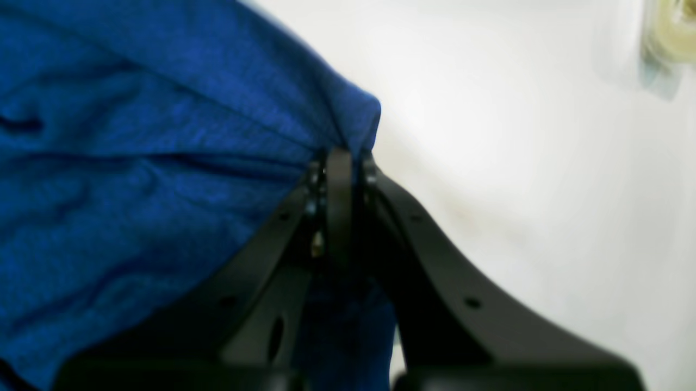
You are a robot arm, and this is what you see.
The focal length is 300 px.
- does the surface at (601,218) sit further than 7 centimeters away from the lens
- yes
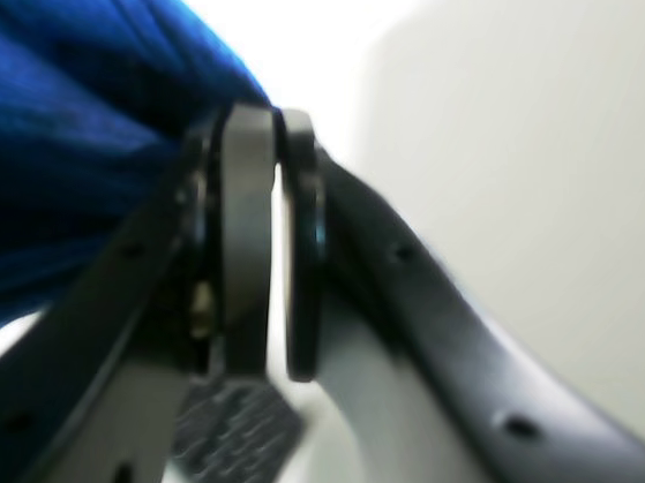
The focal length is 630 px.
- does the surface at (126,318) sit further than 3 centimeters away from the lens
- yes
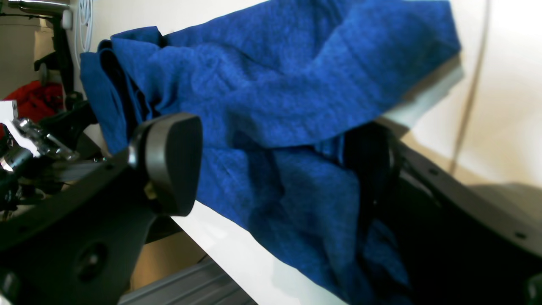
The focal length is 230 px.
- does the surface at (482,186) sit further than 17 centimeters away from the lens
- no
